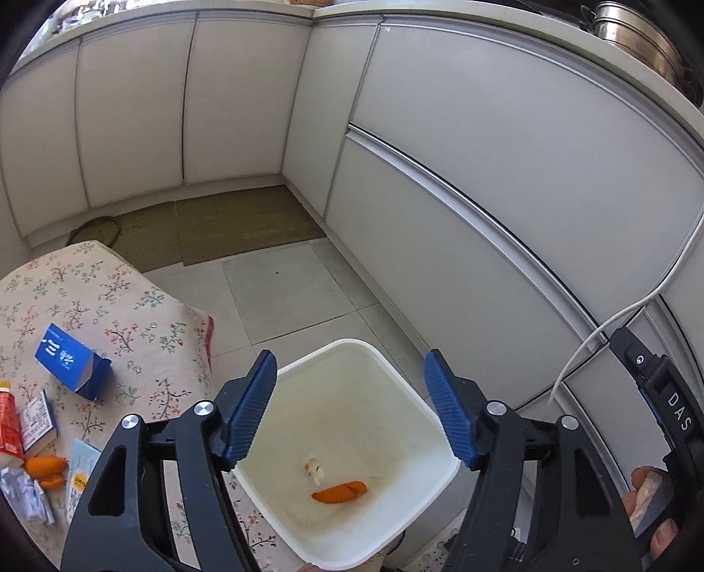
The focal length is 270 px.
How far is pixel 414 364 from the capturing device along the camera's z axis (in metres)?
0.66

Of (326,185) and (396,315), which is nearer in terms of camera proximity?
(396,315)

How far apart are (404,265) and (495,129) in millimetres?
349

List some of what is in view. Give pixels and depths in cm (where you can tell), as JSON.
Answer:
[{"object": "small white wad", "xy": [313, 467], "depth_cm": 41.5}, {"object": "orange peel", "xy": [339, 491], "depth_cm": 38.8}, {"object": "blue box", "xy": [70, 361]}, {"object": "floral table", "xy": [141, 317], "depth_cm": 27.8}, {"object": "small carton", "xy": [37, 420]}, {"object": "white bin", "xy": [387, 383], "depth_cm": 33.3}]

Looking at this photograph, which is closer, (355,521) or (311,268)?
(355,521)

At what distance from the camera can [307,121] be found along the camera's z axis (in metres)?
0.77

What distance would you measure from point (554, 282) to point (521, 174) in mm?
169

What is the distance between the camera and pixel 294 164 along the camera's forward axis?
0.92 meters

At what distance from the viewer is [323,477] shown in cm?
41.1

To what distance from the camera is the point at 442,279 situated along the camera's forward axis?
51.4 centimetres

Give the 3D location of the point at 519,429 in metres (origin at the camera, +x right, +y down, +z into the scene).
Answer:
(0.050, 0.042, 0.061)

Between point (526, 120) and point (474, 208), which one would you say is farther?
point (474, 208)

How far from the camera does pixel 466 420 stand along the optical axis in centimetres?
7.2

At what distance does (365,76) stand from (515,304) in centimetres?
60.5

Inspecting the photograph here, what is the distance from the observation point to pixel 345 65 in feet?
1.81

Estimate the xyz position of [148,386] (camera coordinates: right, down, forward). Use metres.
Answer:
(-0.225, 0.110, 0.223)

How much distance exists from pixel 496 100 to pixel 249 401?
0.49 meters

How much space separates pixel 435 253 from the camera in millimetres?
512
